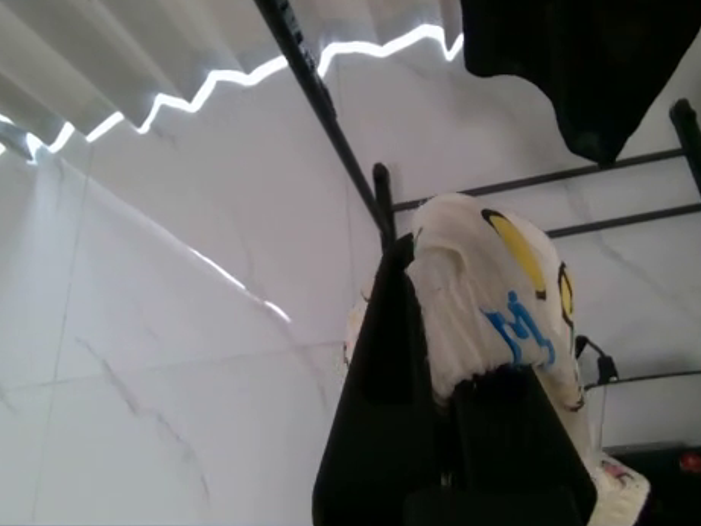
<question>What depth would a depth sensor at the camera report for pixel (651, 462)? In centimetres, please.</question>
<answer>67.0cm</answer>
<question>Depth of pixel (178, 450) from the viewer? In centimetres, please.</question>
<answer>112.7cm</answer>
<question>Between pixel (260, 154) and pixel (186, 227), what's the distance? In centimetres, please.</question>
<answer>28.2cm</answer>
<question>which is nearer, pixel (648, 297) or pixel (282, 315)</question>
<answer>pixel (648, 297)</answer>
